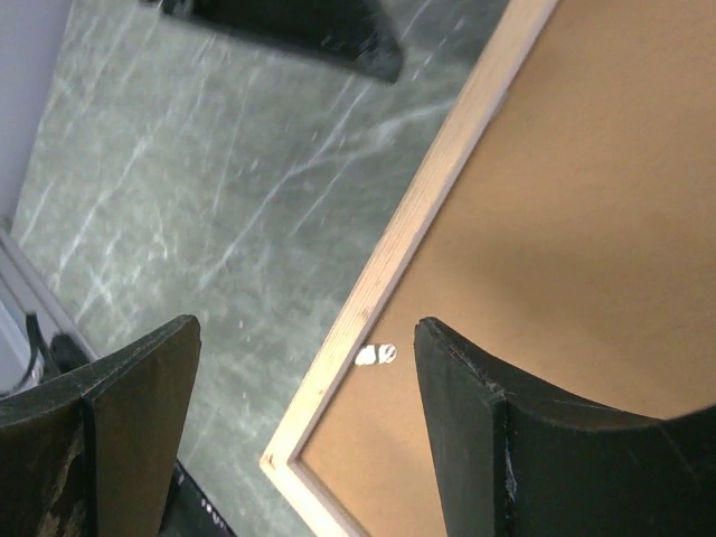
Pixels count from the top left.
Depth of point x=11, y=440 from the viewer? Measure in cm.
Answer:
5.8 centimetres
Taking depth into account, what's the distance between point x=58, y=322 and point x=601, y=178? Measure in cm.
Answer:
45.3 centimetres
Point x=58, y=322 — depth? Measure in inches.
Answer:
17.1 inches
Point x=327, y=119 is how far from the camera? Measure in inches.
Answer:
10.9 inches
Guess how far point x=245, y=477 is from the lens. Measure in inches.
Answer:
11.9 inches
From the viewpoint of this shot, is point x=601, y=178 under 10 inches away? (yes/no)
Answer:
Yes
